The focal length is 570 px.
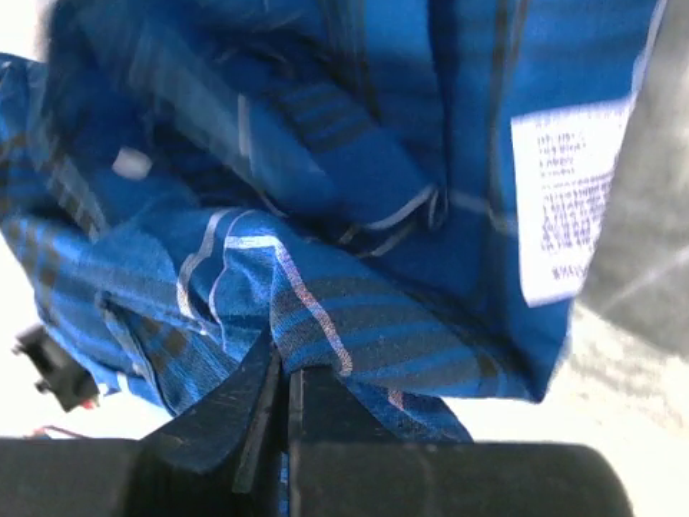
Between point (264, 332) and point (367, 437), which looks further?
point (264, 332)

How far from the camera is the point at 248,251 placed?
0.503 ft

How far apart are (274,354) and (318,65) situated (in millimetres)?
142

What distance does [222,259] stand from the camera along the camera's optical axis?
0.16 meters

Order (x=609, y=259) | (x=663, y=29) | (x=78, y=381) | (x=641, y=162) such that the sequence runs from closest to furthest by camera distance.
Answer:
(x=663, y=29) < (x=641, y=162) < (x=609, y=259) < (x=78, y=381)

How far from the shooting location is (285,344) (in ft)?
0.40

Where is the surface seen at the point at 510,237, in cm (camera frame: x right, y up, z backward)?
(4.8, 0.6, -16.7)

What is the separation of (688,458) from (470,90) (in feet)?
0.54

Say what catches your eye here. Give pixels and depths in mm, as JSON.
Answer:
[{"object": "white care label", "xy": [573, 196], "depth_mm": 157}]

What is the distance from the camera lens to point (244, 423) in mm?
80

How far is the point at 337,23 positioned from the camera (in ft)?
0.67

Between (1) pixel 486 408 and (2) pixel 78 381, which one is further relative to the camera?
(2) pixel 78 381

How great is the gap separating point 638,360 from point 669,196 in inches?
2.72

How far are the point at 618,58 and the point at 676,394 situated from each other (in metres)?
0.13

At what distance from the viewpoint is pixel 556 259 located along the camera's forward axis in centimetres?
16.4

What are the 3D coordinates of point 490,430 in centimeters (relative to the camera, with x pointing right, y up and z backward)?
(7.8, -9.2, -30.5)

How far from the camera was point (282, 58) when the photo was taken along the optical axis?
22.1 cm

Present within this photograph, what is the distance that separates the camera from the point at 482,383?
0.16m
